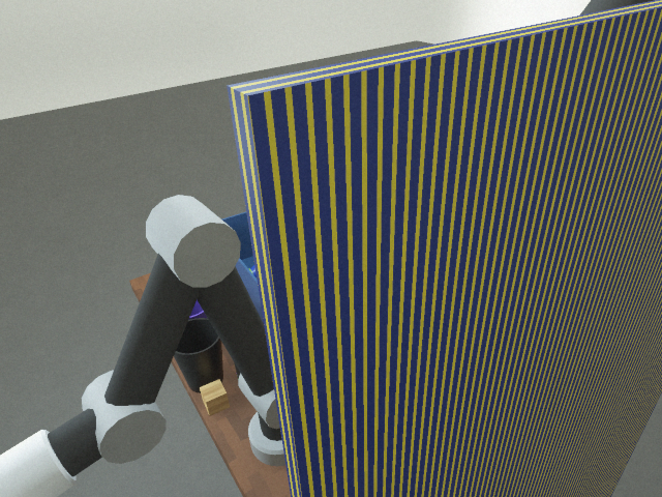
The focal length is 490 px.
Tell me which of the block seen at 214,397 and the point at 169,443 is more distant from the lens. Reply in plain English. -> Between the block seen at 214,397 and the point at 169,443, the more distant from the lens is the point at 169,443.
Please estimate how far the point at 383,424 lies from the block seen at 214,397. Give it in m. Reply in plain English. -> distance from the point at 383,424 to the block seen at 214,397 is roughly 0.473 meters
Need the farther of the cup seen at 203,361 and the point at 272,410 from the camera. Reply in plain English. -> Of the cup seen at 203,361 and the point at 272,410, the one with the larger depth is the cup seen at 203,361.
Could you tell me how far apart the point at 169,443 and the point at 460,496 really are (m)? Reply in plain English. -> Measured point to point, the point at 169,443 and the point at 460,496 are 1.200 meters apart.
